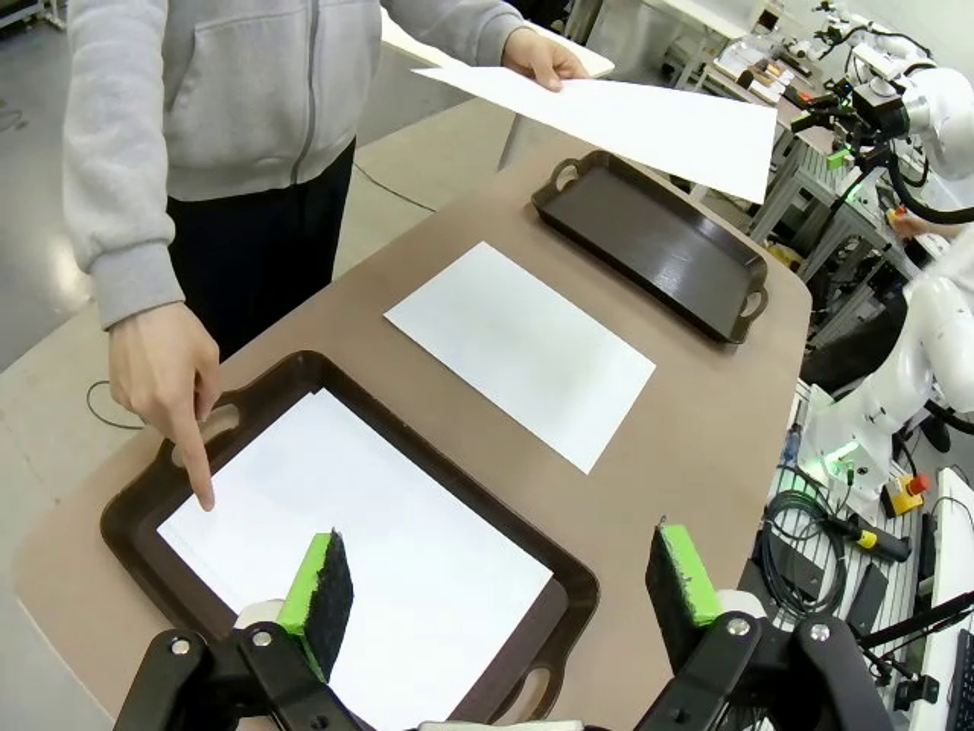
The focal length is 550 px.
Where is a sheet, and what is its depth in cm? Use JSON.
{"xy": [542, 358], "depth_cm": 66.3}
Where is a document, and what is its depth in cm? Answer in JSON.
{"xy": [445, 587], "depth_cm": 46.9}
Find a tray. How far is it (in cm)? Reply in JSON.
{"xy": [636, 227], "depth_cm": 88.2}
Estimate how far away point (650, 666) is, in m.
0.471
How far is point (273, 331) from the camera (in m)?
0.581
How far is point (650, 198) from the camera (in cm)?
95.6
